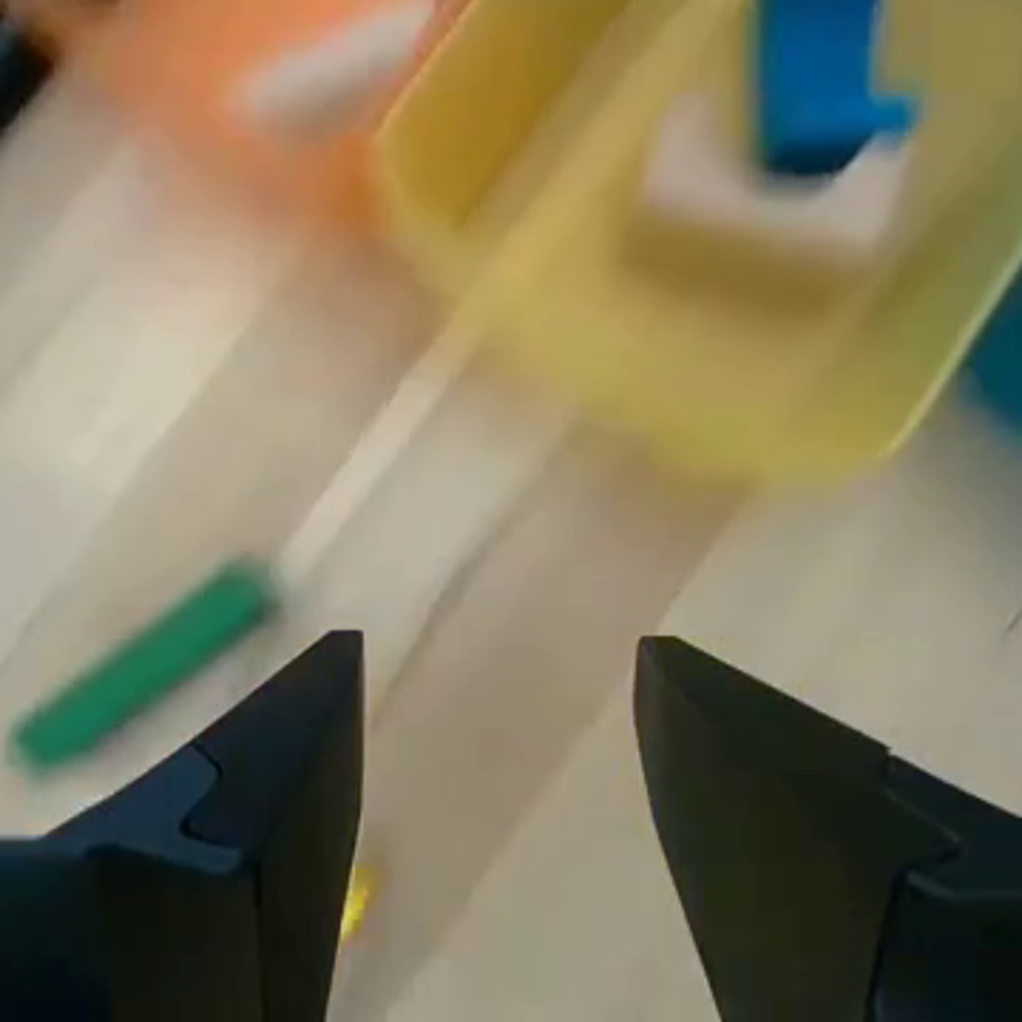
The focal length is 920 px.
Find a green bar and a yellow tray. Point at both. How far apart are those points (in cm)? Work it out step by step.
Green bar: pixel (225, 608), depth ≈ 23.0 cm
Yellow tray: pixel (773, 381), depth ≈ 24.9 cm
Difference across the image ≈ 15.7 cm
Depth difference = 24.9 - 23.0 = 1.9 cm
Straight-line distance = sqrt(difference across the image^2 + depth difference^2) = sqrt(15.7^2 + 1.9^2) = 15.8 cm
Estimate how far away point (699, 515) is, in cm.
24.6
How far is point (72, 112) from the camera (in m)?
0.28
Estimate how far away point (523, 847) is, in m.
0.24
